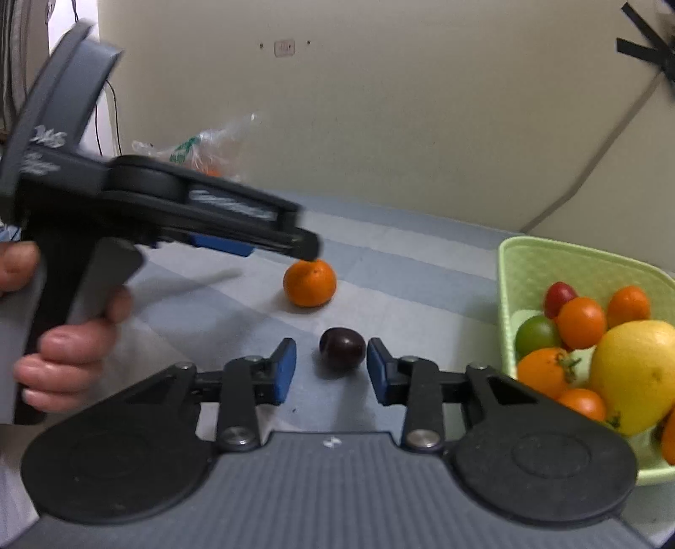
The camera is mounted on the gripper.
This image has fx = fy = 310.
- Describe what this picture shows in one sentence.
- A gripper's jaws are on either side of a small dark round fruit on a striped cloth, with an orange fruit behind it, a green basket of colourful fruit on the right, and a hand holding a dark device on the left.
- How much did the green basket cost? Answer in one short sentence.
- I can't tell its price from the photo.
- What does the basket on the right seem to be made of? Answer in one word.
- Plastic
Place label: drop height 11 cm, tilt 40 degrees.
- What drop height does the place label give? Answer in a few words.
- 11 cm
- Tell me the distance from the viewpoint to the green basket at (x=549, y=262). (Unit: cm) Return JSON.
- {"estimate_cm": 18.7}
